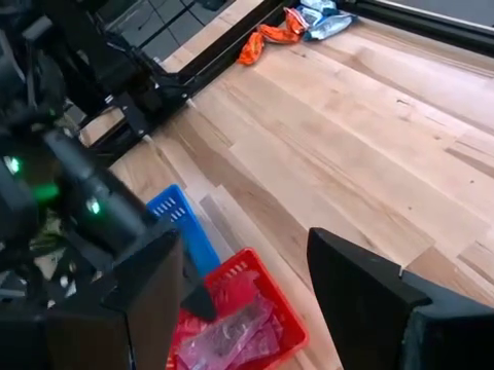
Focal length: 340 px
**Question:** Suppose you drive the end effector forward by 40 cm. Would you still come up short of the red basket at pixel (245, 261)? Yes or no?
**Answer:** no

